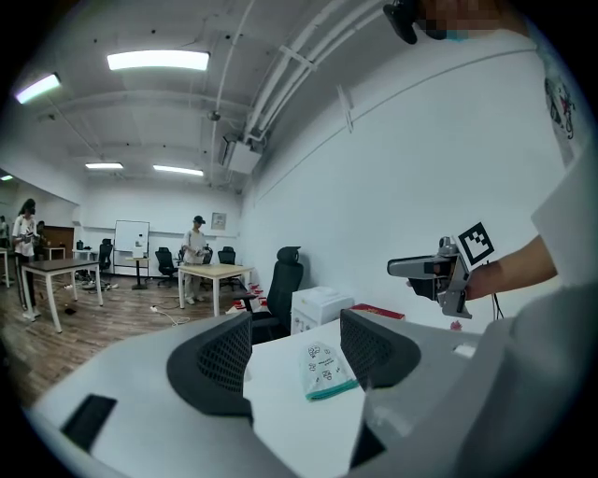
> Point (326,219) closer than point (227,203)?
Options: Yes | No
Yes
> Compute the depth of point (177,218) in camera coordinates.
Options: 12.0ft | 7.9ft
12.0ft
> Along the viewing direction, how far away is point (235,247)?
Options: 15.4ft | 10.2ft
15.4ft
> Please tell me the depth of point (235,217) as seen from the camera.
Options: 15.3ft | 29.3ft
15.3ft
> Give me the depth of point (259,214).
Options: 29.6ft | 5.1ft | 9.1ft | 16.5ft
9.1ft
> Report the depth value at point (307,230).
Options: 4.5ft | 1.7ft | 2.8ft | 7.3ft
4.5ft
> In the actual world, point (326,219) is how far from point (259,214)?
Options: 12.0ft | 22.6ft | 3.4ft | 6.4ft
6.4ft
